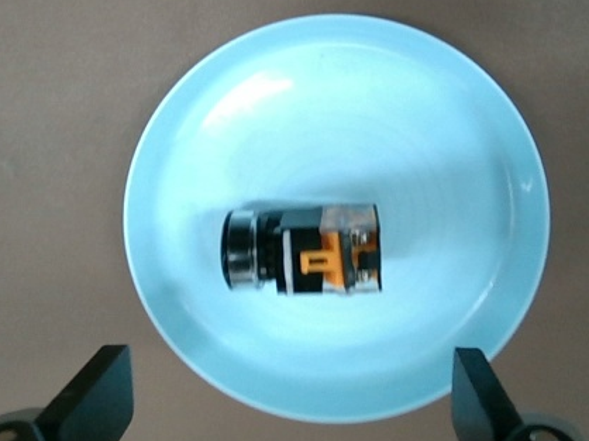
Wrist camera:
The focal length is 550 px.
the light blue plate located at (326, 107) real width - 18.4 centimetres
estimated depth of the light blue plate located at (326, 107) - 23.9 centimetres
